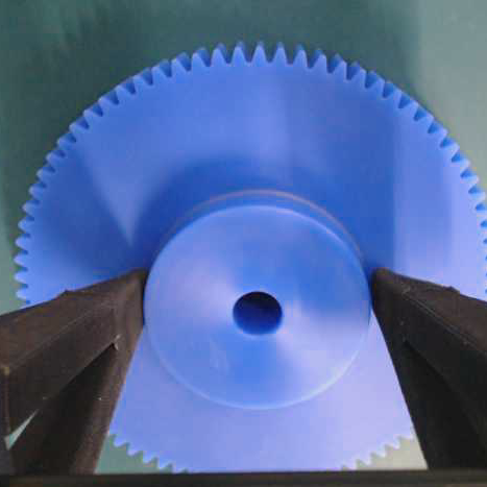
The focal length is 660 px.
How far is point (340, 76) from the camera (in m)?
0.156
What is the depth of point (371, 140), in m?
0.161
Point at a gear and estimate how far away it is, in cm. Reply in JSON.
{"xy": [254, 177], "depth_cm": 16.3}
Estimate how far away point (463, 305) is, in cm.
12.3
